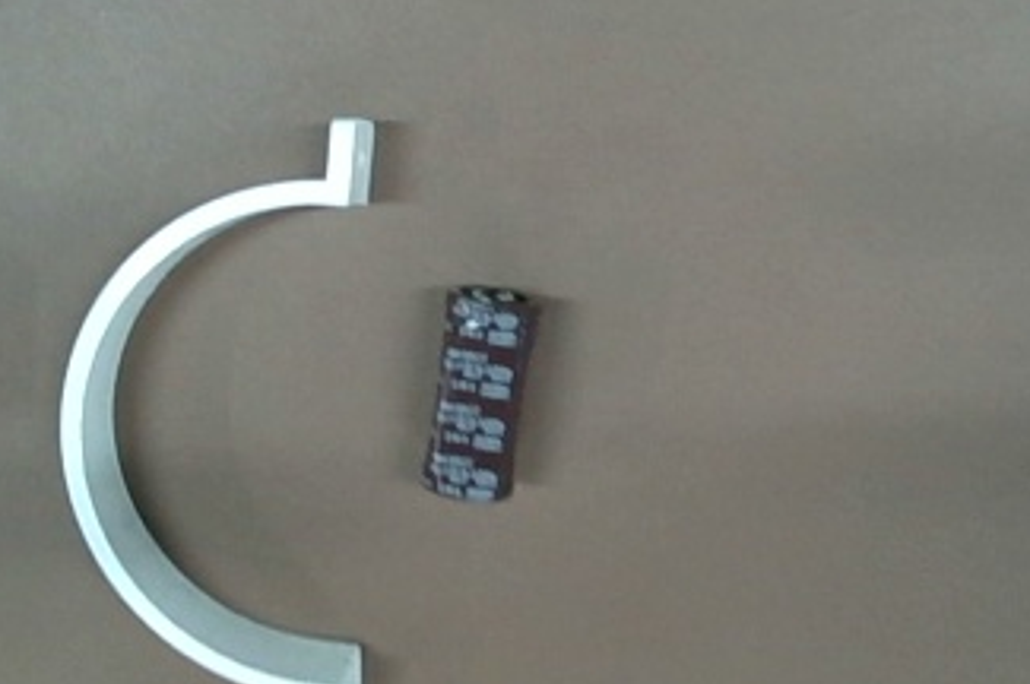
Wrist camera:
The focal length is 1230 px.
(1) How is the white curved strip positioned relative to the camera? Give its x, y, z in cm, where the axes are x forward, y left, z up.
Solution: (39.7, 8.7, -10.1)
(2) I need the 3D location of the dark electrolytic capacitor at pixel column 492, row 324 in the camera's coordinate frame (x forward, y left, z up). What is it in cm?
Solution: (35.7, 1.6, 0.8)
